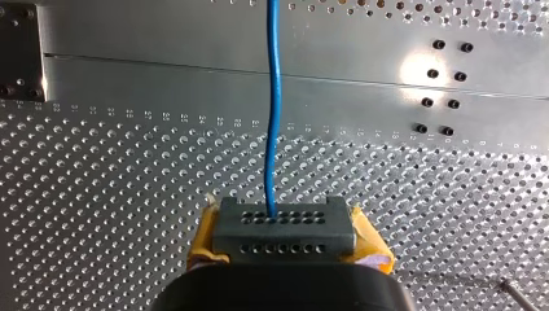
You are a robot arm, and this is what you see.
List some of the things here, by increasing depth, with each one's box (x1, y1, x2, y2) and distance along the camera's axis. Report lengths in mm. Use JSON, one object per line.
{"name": "black metal plate", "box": [0, 3, 45, 102], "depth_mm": 415}
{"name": "black screw", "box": [0, 86, 16, 96], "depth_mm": 421}
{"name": "black screw", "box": [28, 88, 43, 98], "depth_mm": 423}
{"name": "black screw", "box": [440, 127, 454, 136], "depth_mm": 440}

